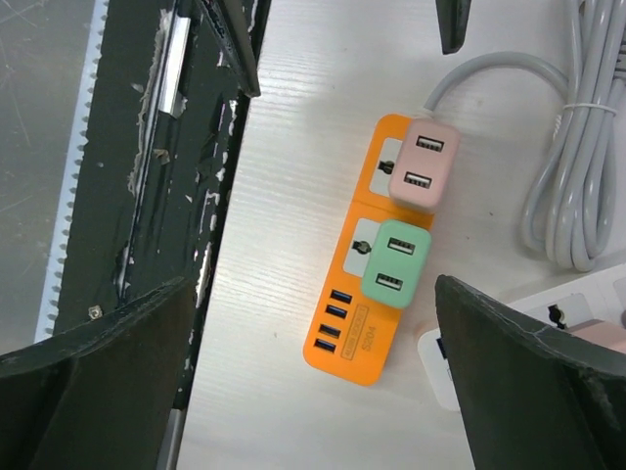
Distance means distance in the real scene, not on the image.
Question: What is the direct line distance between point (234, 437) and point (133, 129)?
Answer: 23.2 centimetres

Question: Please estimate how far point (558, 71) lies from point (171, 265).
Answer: 28.4 centimetres

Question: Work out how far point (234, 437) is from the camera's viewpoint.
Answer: 29.7 centimetres

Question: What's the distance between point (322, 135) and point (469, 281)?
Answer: 13.5 centimetres

